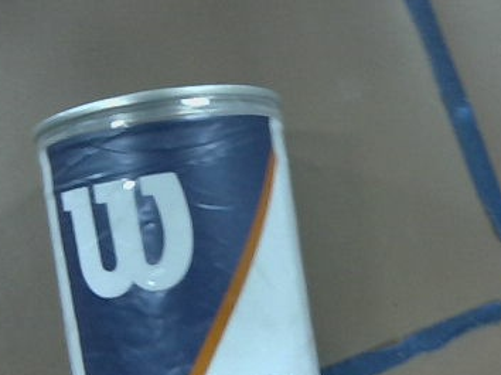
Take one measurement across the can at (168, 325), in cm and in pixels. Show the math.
Actual size ≈ 6.8 cm
Edges: (67, 337), (309, 309)
Size in pixels = √((309 - 67)² + (337 - 309)²) = 244 px
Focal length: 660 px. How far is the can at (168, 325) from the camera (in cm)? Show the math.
Distance from the camera = focal length × actual size / size in pixels = 660 × 6.8 / 244 = 18.4 cm
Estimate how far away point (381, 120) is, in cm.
25.4
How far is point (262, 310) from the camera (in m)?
0.18
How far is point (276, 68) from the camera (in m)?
0.25
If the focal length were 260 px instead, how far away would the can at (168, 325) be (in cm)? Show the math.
Distance from the camera = focal length × actual size / size in pixels = 260 × 6.8 / 244 = 7.2 cm
